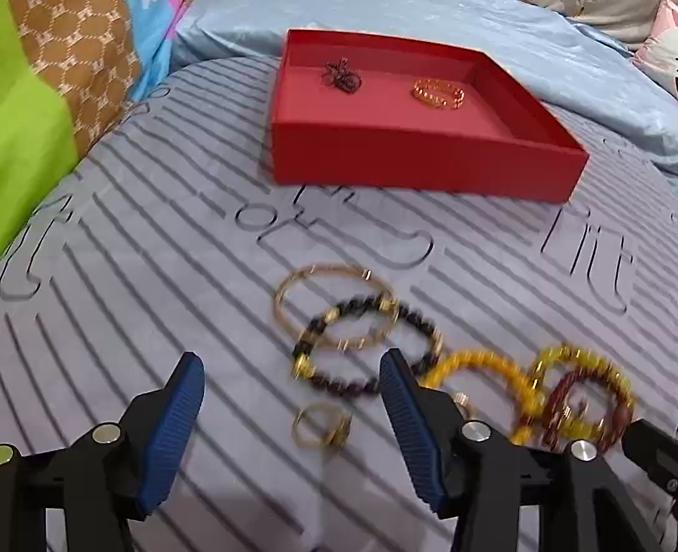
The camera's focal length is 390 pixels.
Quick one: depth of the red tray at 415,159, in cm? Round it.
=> 24
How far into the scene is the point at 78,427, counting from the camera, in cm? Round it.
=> 14
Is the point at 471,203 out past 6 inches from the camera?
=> yes
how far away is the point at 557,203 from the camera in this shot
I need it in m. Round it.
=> 0.28
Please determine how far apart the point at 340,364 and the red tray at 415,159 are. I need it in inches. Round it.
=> 6
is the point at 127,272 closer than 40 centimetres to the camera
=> yes
